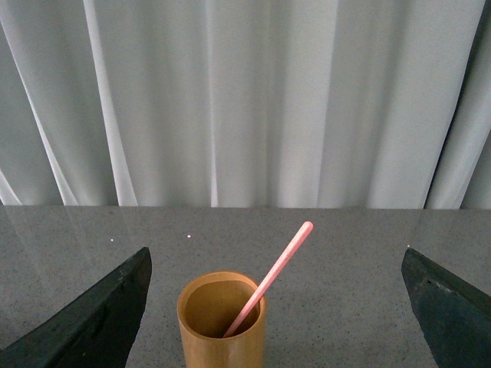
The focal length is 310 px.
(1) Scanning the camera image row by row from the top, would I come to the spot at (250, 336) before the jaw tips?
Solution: no
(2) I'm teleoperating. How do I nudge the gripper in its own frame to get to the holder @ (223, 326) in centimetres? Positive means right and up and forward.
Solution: [-3.2, -22.5, 13.4]
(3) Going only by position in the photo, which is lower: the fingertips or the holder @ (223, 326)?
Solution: the holder @ (223, 326)
